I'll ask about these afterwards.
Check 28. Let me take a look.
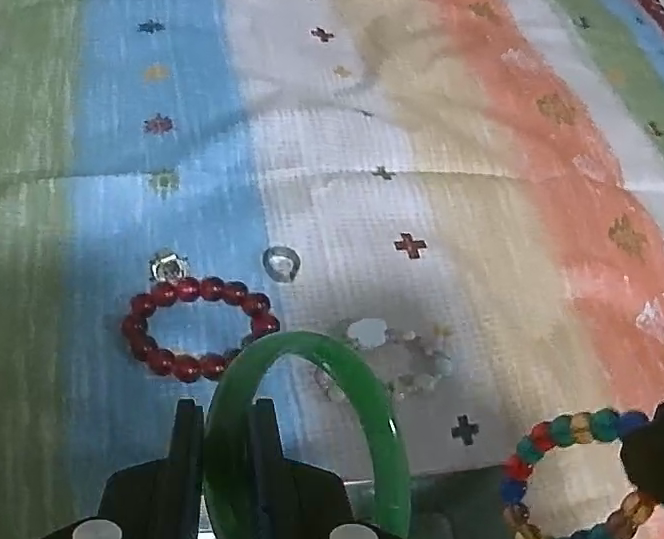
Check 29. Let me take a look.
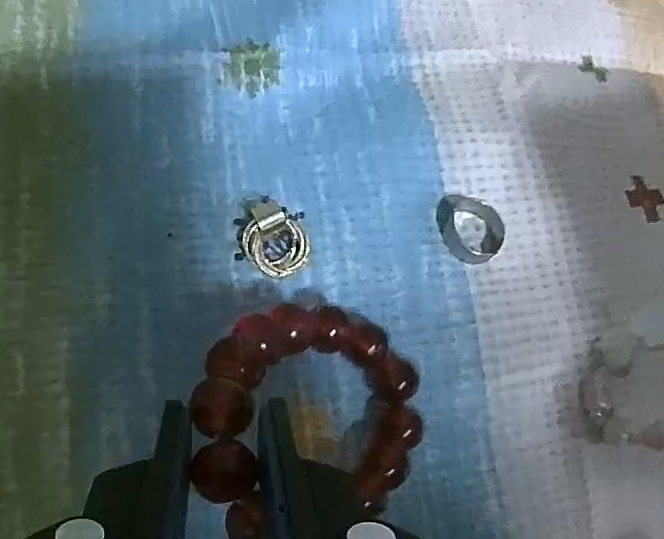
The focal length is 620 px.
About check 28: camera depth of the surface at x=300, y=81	442mm.
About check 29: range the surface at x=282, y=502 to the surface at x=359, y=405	81mm.
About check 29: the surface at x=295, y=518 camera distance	85mm.
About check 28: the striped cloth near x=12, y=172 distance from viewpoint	338mm.
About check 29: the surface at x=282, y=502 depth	89mm.
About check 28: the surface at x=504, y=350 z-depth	346mm.
